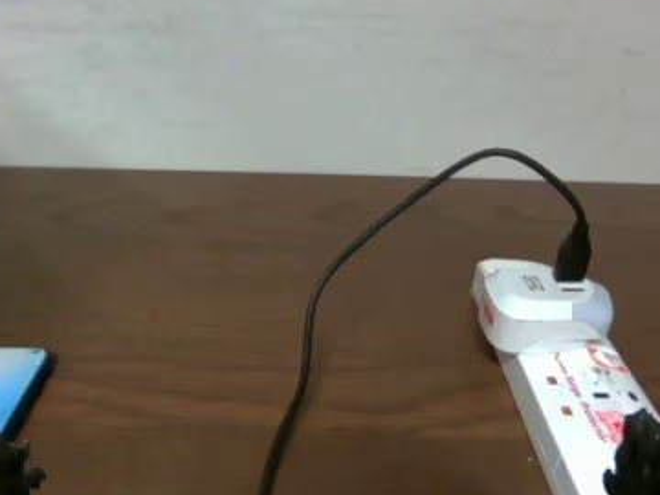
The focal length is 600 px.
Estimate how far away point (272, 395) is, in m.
0.34
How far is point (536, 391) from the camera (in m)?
0.31
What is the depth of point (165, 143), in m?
0.60
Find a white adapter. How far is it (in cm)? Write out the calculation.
Location: (547, 318)
Endpoints: (521, 415), (627, 370)
Span in pixels = sqrt((627 - 521)^2 + (415 - 370)^2) = 115 px
Real span ≈ 6.3 cm
Depth = focal length * real span / span in pixels = 600 * 6.3 / 115 = 32.9 cm
